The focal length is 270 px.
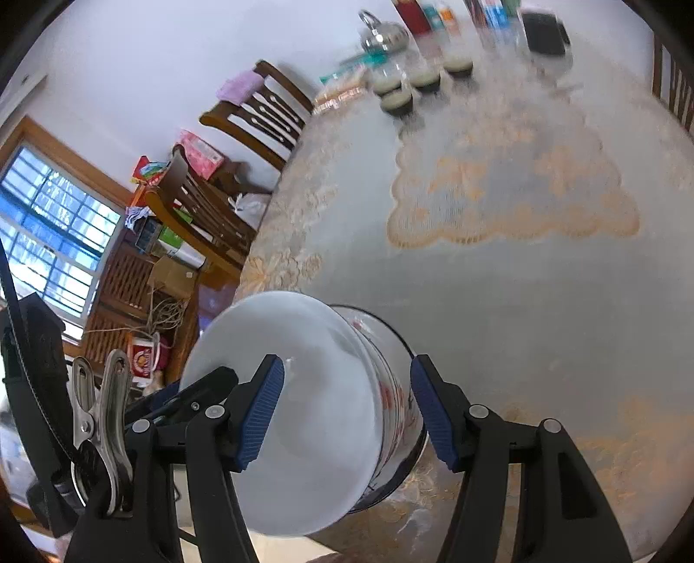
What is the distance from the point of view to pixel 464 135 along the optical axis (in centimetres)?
29.5

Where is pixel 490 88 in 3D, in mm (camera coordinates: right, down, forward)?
(242, -344, 306)

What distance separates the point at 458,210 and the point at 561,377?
195 millimetres

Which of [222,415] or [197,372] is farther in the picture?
[197,372]

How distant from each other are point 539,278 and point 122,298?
212.0 cm

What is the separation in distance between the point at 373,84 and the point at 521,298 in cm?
59.3

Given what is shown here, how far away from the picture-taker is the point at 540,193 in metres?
0.212

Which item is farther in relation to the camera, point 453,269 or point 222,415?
point 453,269

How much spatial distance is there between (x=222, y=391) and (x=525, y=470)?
0.541 ft

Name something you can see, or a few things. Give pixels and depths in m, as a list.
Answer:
- painted white plate (384, 331): 0.197 m

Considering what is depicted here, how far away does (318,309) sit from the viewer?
0.127 metres

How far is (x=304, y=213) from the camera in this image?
15.55 inches

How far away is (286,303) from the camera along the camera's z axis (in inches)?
5.45

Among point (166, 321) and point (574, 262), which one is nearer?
point (574, 262)

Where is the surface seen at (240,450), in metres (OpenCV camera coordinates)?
(-0.032, 0.048, 0.065)

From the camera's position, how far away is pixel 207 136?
1315mm

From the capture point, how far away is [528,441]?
0.061 metres

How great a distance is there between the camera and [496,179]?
24.7 cm
